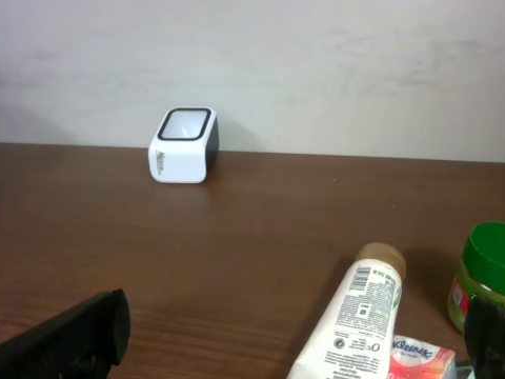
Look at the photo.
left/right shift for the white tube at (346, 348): 40mm right.
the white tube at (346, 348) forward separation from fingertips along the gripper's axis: 97mm.
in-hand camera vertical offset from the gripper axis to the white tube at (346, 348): 128mm down.
